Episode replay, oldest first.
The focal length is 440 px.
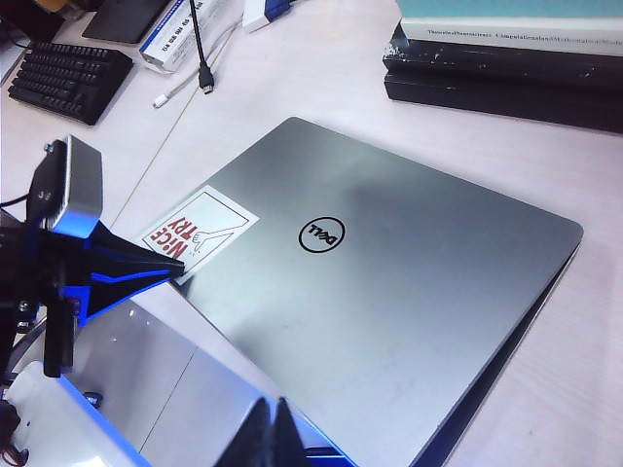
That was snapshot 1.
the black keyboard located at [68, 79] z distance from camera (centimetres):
80.0
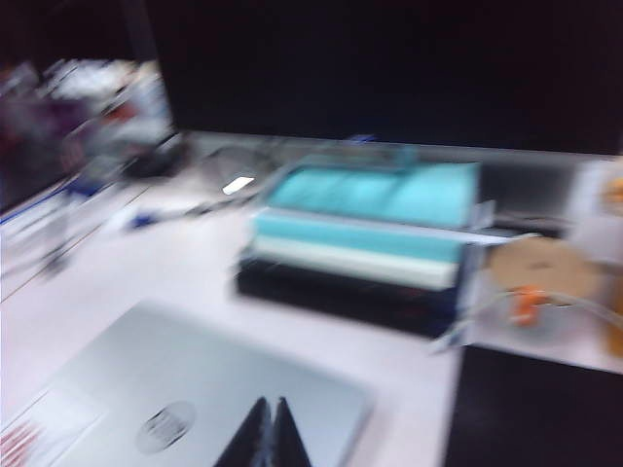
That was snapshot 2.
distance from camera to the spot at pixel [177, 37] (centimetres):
51.7
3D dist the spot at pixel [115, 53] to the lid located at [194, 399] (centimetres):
75.0
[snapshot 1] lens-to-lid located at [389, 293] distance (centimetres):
32.9
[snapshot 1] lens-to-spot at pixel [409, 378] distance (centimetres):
28.4
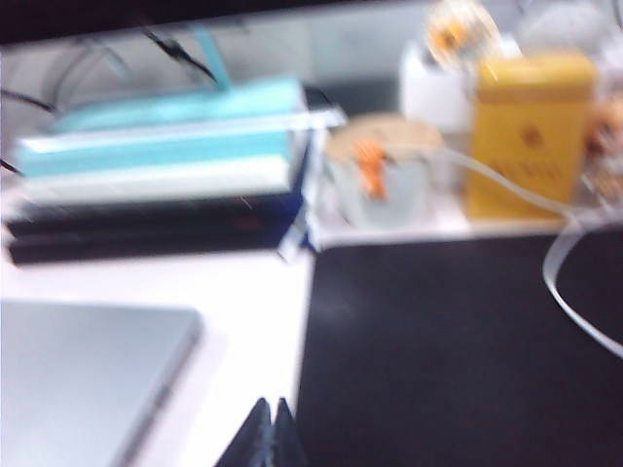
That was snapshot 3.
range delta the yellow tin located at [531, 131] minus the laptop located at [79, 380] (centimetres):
7.8
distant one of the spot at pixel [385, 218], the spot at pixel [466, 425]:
spot at pixel [385, 218]
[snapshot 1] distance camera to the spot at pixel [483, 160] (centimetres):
39.6
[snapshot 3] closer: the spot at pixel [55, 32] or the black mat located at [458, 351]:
black mat located at [458, 351]
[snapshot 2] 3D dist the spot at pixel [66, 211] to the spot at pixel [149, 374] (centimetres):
43.6
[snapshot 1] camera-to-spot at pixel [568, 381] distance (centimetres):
30.2
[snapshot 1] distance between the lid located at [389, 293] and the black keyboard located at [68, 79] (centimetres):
75.8
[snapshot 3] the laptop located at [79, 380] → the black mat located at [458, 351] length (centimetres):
23.6
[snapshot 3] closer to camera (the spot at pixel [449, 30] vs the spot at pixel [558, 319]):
spot at pixel [558, 319]
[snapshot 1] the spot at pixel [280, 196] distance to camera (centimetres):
42.9
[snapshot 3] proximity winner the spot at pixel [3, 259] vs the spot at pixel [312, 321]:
spot at pixel [312, 321]
